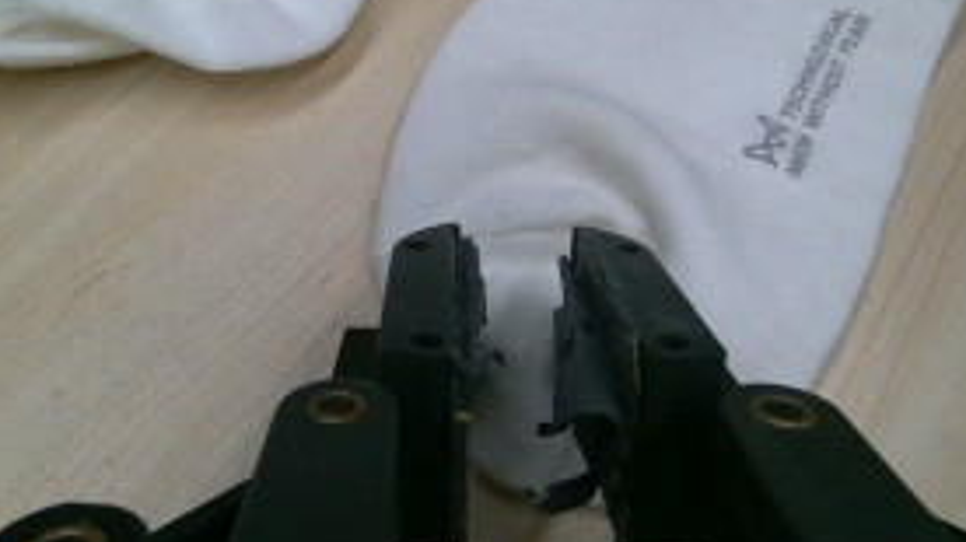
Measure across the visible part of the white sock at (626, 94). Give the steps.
Real size ≈ 7.8 cm
Opposite edges: (468, 16), (878, 220)
Size in pixels = √((878 − 468)² + (220 − 16)²) = 458 px
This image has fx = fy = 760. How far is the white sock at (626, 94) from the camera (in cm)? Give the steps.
Distance from the camera = focal length × real size / size in pixels = 760 × 7.8 / 458 = 12.9 cm
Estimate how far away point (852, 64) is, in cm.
13.3
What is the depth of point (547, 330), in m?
0.096
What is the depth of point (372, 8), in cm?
14.5
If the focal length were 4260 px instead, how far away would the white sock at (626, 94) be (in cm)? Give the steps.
Distance from the camera = focal length × real size / size in pixels = 4260 × 7.8 / 458 = 72.6 cm
